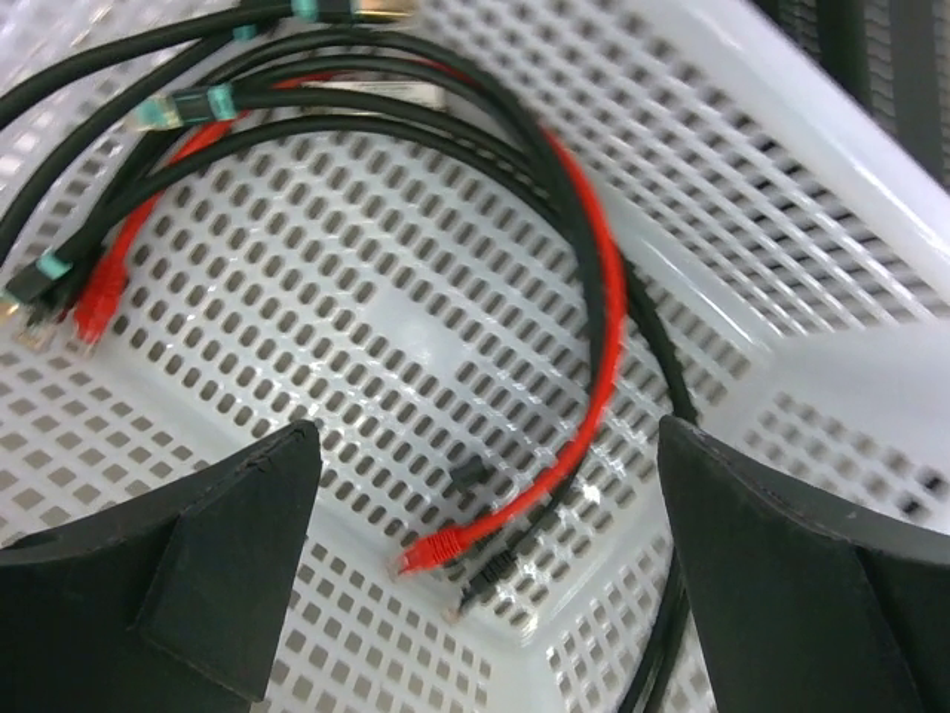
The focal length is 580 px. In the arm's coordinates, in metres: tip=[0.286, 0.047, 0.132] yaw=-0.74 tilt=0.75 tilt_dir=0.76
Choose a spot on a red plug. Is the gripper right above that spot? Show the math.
Red plug: pixel (97, 305)
Where the gripper would land: (474, 371)
Offset right in the picture ≈ -0.157 m
Offset up in the picture ≈ 0.031 m
Picture right, in the arm's axes = (cos(yaw), sin(yaw)) = (cos(-0.74), sin(-0.74)) = (0.738, -0.674)
Picture up, in the arm's axes = (-sin(yaw), cos(yaw)) = (0.674, 0.738)
Move = offset right · picture right + offset up · picture up = -0.157 · (0.738, -0.674) + 0.031 · (0.674, 0.738) = (-0.095, 0.129) m
New position = tip + move = (0.286, 0.047) + (-0.095, 0.129) = (0.191, 0.176) m
Distance to move = √((-0.095)² + 0.129²) = 0.160 m
Lined up (within 0.02 m)? 0.160 ≥ 0.02, so no
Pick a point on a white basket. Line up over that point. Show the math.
White basket: pixel (351, 282)
Where the gripper would land: (474, 371)
Offset right in the picture ≈ -0.054 m
Offset up in the picture ≈ 0.040 m
Picture right, in the arm's axes = (cos(yaw), sin(yaw)) = (cos(-0.74), sin(-0.74)) = (0.738, -0.674)
Picture up, in the arm's axes = (-sin(yaw), cos(yaw)) = (0.674, 0.738)
Move = offset right · picture right + offset up · picture up = -0.054 · (0.738, -0.674) + 0.040 · (0.674, 0.738) = (-0.013, 0.066) m
New position = tip + move = (0.286, 0.047) + (-0.013, 0.066) = (0.273, 0.113) m
Distance to move = √((-0.013)² + 0.066²) = 0.067 m
Lined up before moving (within 0.02 m)? 0.067 ≥ 0.02, so no
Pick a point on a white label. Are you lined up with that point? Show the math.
White label: pixel (426, 95)
Where the gripper would land: (474, 371)
Offset right in the picture ≈ -0.019 m
Offset up in the picture ≈ 0.114 m
Picture right, in the arm's axes = (cos(yaw), sin(yaw)) = (cos(-0.74), sin(-0.74)) = (0.738, -0.674)
Picture up, in the arm's axes = (-sin(yaw), cos(yaw)) = (0.674, 0.738)
Move = offset right · picture right + offset up · picture up = -0.019 · (0.738, -0.674) + 0.114 · (0.674, 0.738) = (0.063, 0.097) m
New position = tip + move = (0.286, 0.047) + (0.063, 0.097) = (0.349, 0.144) m
Distance to move = √(0.063² + 0.097²) = 0.116 m
Lined up (within 0.02 m)? 0.116 ≥ 0.02, so no
